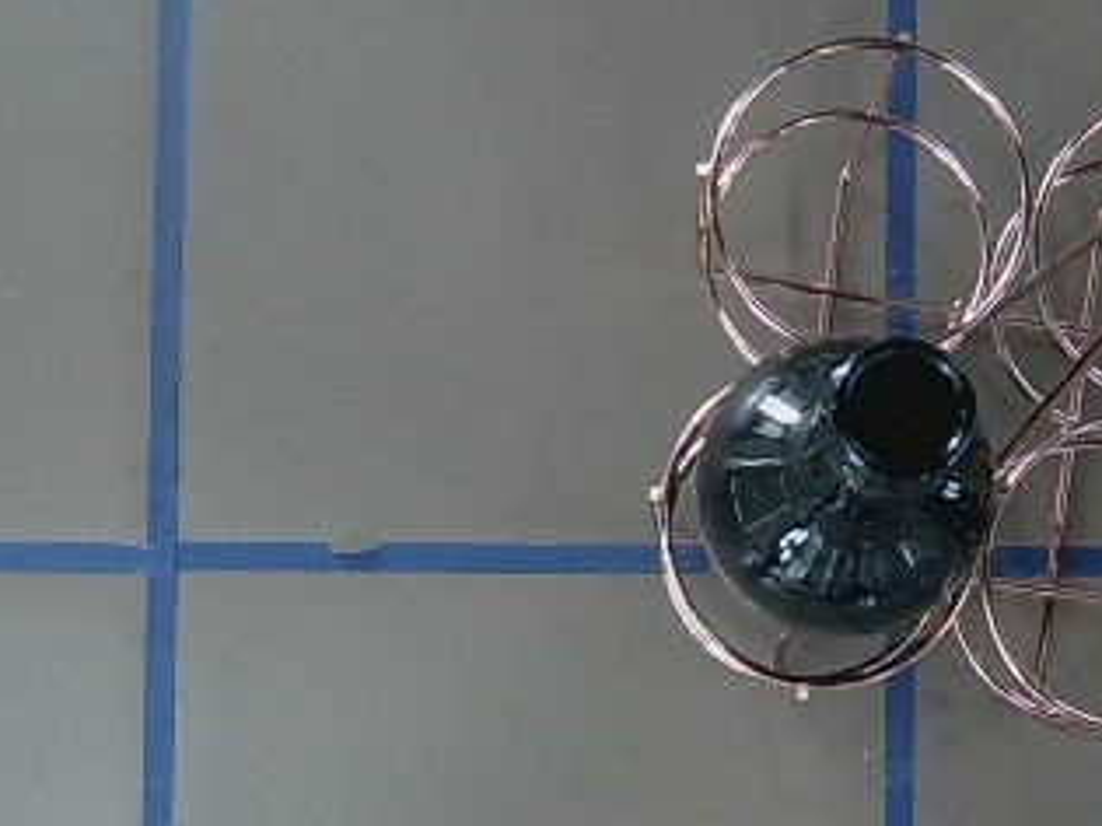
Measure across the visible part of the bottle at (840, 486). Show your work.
Physical size ≈ 6.9 cm
Edge pixels: (697, 486), (991, 486)
Apparent size = 991 - 697 = 294 px
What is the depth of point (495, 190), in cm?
53.7
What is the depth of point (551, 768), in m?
0.535
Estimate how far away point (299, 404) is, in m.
0.534
